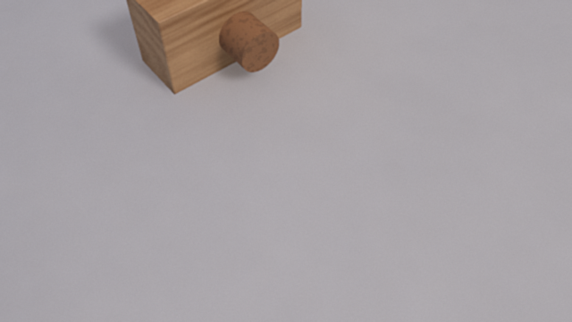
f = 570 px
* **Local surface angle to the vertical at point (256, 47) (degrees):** 0
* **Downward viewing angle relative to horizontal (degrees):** 53
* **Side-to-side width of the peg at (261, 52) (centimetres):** 2
